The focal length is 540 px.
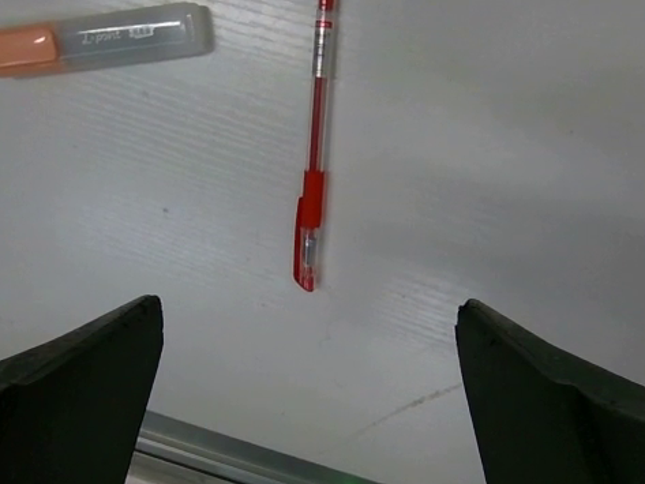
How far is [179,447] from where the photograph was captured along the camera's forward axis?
0.353 m

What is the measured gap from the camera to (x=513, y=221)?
26.8 centimetres

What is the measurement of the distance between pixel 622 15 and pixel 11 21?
298 millimetres

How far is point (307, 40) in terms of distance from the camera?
0.257 metres

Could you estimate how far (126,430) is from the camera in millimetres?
124

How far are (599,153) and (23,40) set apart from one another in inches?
11.30

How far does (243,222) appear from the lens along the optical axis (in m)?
0.292

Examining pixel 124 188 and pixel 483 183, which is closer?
pixel 483 183

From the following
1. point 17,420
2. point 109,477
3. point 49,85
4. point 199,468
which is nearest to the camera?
point 17,420

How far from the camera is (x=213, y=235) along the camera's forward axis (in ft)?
0.976

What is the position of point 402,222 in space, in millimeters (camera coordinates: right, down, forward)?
(42, -10, 278)

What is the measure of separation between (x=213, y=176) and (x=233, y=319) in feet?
0.278

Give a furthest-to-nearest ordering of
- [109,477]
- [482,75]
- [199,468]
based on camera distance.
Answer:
1. [199,468]
2. [482,75]
3. [109,477]

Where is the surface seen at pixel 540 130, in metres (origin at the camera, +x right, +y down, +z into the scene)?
(0.104, -0.053, 0.253)

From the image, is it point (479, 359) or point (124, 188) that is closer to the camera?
point (479, 359)

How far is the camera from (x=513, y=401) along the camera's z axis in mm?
103

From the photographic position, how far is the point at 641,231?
260 millimetres

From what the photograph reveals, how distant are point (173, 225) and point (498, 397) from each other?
22.7 cm

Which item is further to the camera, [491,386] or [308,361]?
[308,361]

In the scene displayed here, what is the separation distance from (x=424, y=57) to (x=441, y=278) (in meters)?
0.112

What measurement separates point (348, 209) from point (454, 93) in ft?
0.255

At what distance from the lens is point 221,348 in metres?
0.320

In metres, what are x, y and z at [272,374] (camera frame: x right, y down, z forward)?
(-0.030, 0.079, 0.320)
